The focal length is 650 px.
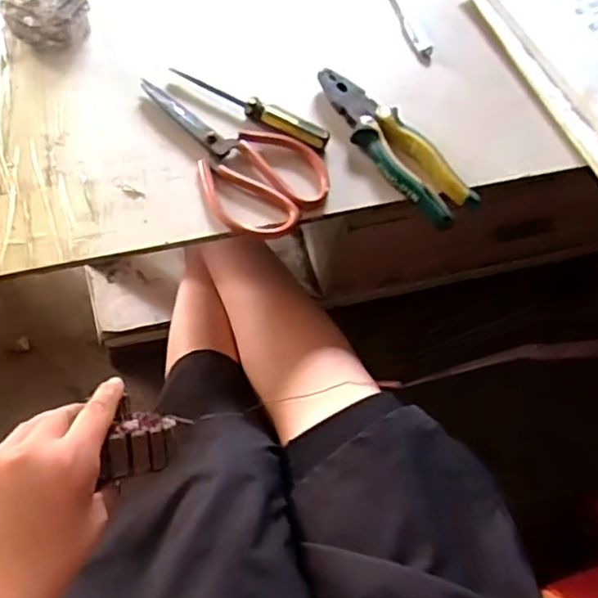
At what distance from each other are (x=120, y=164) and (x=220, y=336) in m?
0.211

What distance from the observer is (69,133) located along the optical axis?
59.4 cm

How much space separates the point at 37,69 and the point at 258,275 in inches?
11.69

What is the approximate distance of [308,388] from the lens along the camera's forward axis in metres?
0.590

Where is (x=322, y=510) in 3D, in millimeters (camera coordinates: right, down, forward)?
(18, 166, 504)

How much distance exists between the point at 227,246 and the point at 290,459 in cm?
27.8

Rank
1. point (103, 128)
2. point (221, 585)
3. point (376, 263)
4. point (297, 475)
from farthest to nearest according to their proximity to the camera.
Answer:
point (376, 263), point (103, 128), point (297, 475), point (221, 585)

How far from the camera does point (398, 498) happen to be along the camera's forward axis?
486 millimetres

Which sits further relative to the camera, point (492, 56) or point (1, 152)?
point (492, 56)

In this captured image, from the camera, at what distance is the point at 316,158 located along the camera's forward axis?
607mm

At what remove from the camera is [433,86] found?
684mm

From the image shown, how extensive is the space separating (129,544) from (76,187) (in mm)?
315

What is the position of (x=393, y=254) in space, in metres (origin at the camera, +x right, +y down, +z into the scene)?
(0.129, -0.060, 0.942)

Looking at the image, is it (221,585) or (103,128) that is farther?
(103,128)

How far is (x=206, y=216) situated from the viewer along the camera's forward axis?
57.5 cm

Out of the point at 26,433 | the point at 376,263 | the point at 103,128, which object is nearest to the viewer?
the point at 26,433

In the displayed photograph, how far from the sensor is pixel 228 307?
72.0 centimetres

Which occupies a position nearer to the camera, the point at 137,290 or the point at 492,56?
the point at 492,56

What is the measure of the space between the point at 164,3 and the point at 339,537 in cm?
57.7

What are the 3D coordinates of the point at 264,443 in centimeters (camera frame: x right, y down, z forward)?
(-3.0, 12.5, 55.2)

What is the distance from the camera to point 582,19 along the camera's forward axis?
0.725 m

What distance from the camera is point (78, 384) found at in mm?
950

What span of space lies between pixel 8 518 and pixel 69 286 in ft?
2.339
